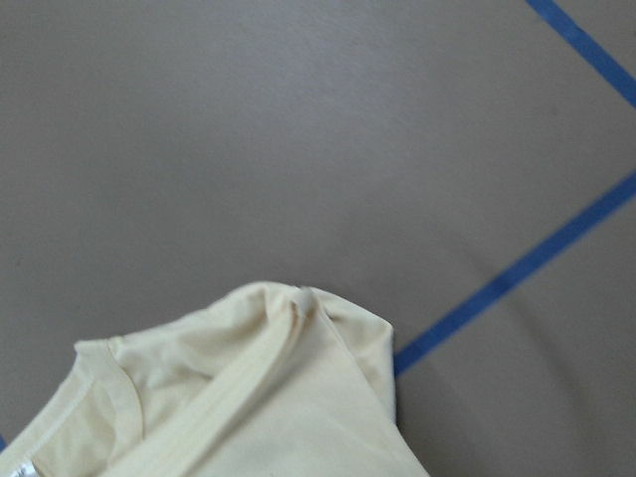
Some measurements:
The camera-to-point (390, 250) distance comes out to 24.3 centimetres.
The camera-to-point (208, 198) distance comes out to 26.3 centimetres.
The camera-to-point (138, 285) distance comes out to 26.4 centimetres.
